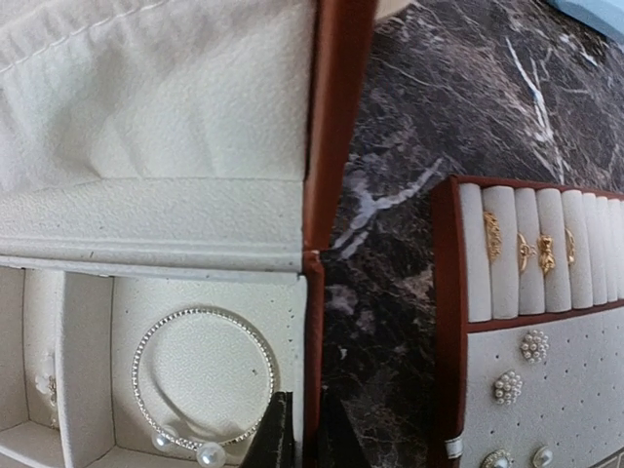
Work out whether the point at (532,164) or the point at (542,322) is the more distant one. -> The point at (532,164).
Calculate the distance from the point at (542,322) to the point at (92,282). Use centimeters. -> ~18.4 cm.
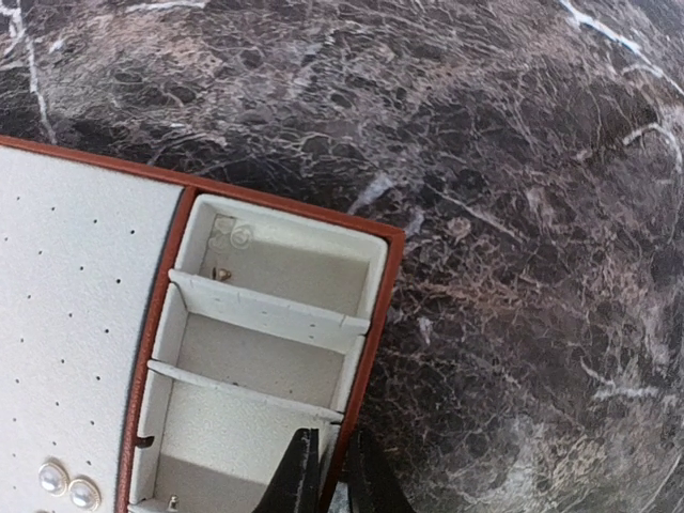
Work out whether the point at (359,130) or the point at (285,434) is the more distant one. -> The point at (359,130).
Calculate the distance from the point at (336,433) to the point at (553,166). Use centimeters. -> ~12.7 cm.
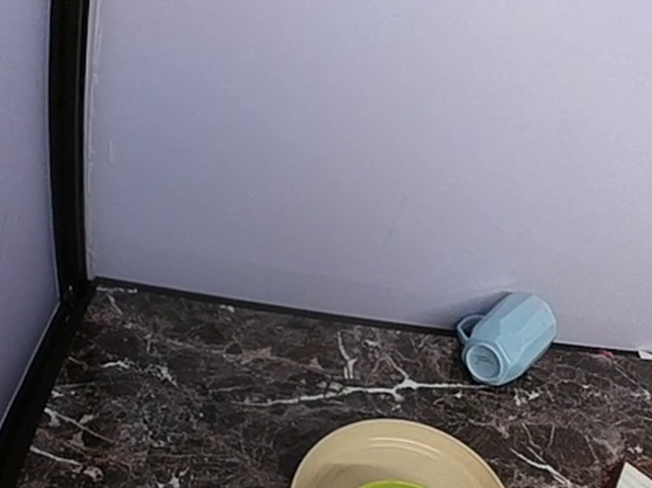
Calculate the distance from the point at (369,162) to the point at (380,236). Use centimeters. -> ~9.0 cm.
